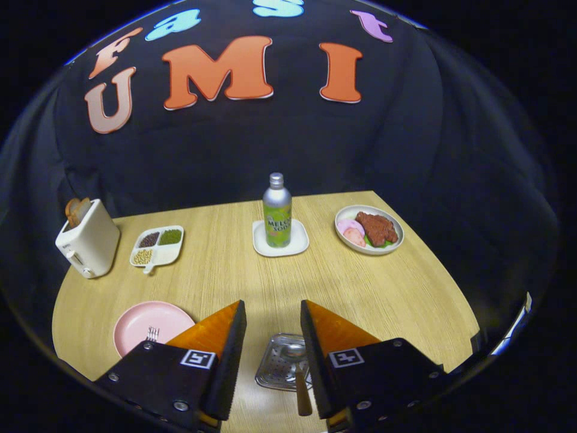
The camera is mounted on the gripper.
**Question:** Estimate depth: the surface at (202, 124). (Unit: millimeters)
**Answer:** Roughly 526 mm

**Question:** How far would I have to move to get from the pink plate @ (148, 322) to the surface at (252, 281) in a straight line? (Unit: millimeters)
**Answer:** Roughly 253 mm

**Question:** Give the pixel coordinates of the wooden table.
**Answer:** (256, 276)

